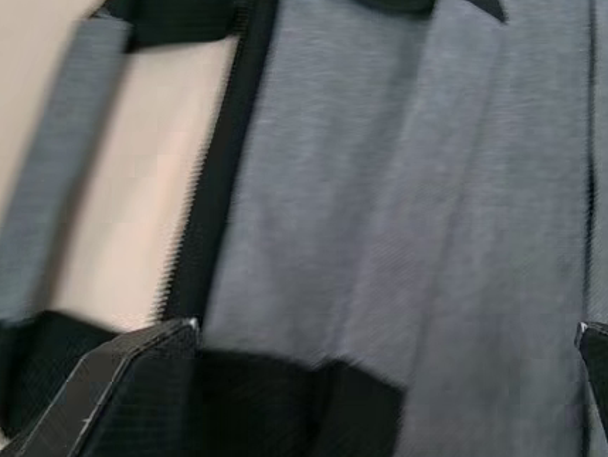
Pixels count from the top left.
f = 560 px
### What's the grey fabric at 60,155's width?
15 mm

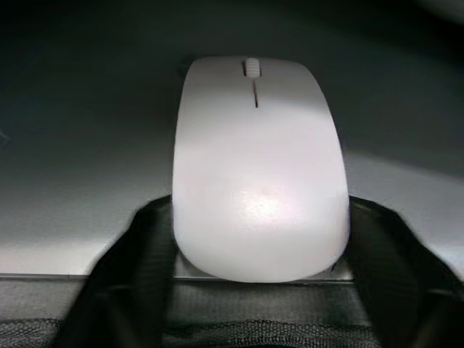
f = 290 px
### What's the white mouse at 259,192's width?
47 mm

